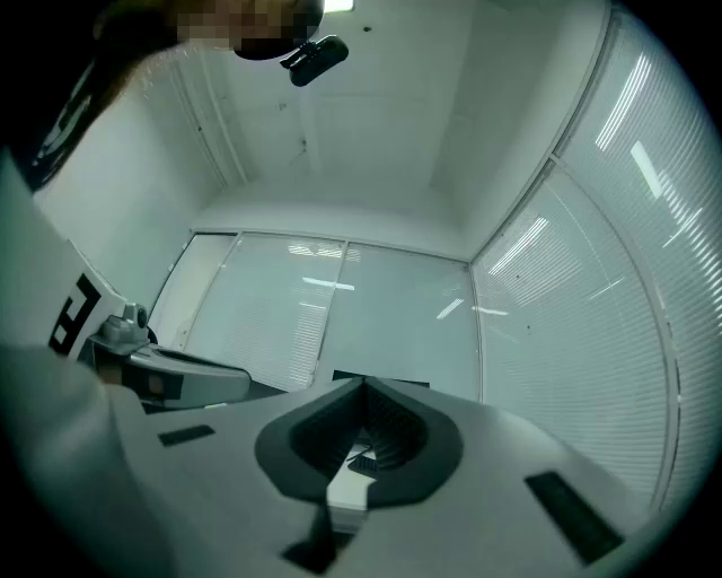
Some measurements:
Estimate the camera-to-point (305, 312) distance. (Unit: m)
1.30 m
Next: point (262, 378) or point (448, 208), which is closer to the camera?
Point (262, 378)
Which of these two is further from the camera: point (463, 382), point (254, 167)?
Point (254, 167)
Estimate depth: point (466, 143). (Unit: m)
1.55 m
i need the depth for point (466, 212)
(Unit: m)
1.74 m
